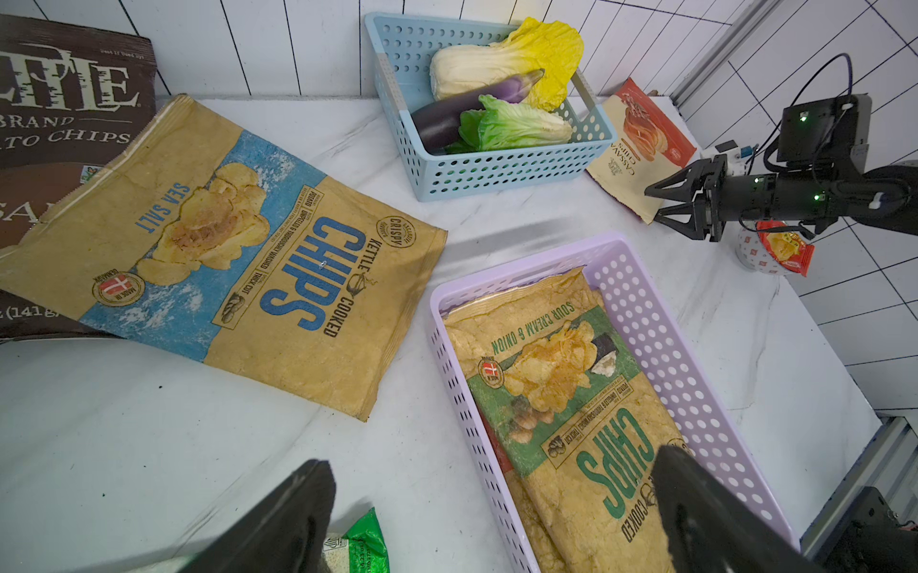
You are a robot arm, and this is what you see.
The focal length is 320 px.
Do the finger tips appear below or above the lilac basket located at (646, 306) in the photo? below
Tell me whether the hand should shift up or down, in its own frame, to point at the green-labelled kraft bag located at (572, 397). down
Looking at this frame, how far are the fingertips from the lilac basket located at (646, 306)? about 33.8 centimetres
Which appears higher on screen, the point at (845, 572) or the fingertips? the fingertips
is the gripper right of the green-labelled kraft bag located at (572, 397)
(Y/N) N
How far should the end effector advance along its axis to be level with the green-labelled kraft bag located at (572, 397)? about 18.5 centimetres
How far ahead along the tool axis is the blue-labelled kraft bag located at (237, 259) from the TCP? about 20.7 centimetres
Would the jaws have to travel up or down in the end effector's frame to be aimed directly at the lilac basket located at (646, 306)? down
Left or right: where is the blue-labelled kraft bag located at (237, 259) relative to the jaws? left
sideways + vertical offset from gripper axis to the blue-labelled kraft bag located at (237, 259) left: 21.3 centimetres, down: 2.1 centimetres
